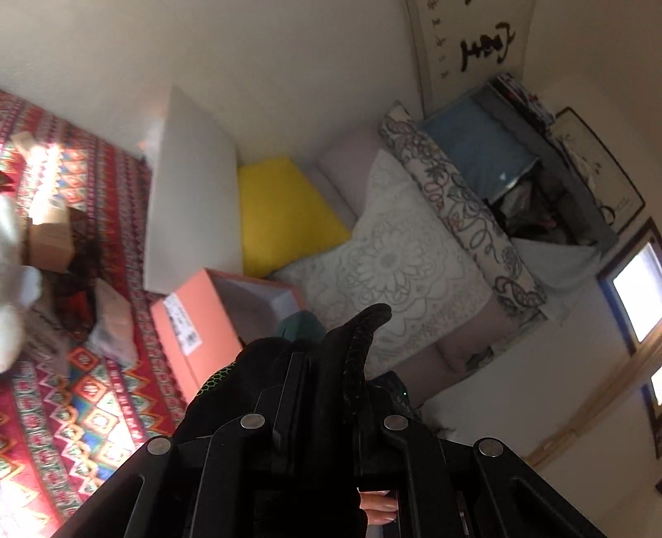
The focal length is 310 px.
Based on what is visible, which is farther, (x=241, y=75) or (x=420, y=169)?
(x=420, y=169)

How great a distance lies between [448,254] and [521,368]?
94.5cm

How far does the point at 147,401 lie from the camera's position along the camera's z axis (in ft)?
1.06

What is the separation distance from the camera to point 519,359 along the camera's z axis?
129.7 centimetres

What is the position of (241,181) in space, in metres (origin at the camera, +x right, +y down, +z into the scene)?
(-0.251, -0.280, 0.819)

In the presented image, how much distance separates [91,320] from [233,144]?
26.55 inches

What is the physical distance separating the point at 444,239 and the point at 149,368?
2.493ft

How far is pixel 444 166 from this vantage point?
34.92 inches

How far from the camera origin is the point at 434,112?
1158 millimetres

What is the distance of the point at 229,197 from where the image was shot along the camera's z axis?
0.73m

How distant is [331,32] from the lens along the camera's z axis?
0.62m

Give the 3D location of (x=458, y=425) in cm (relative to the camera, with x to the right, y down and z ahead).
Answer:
(61.5, 70.0, 129.1)

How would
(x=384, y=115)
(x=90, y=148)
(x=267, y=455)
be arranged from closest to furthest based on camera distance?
1. (x=267, y=455)
2. (x=90, y=148)
3. (x=384, y=115)

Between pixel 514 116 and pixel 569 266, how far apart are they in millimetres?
698

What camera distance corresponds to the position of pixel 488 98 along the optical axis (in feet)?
3.62

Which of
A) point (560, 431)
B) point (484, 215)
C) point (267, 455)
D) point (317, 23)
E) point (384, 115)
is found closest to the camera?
point (267, 455)

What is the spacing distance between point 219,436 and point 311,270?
0.84 m

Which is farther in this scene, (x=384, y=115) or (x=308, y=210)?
(x=384, y=115)

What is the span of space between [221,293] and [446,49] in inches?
43.44

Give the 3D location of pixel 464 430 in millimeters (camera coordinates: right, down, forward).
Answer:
(651, 728, 1285)

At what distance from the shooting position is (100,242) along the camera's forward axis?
0.38m

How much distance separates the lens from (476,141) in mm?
1080

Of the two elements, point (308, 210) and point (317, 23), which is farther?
point (308, 210)
